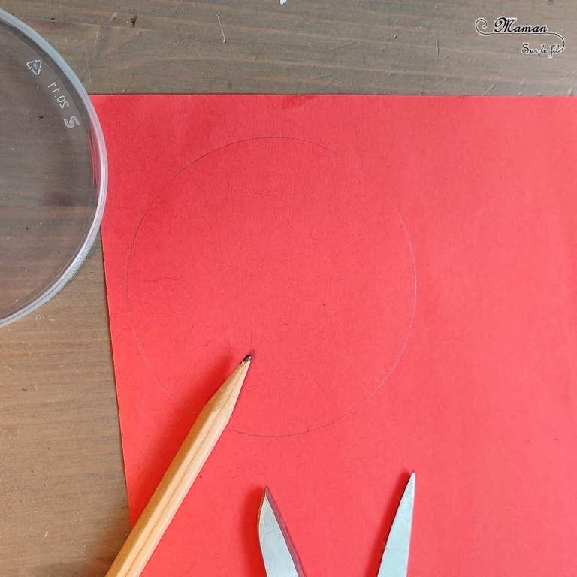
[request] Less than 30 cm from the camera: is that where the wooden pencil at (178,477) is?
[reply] yes
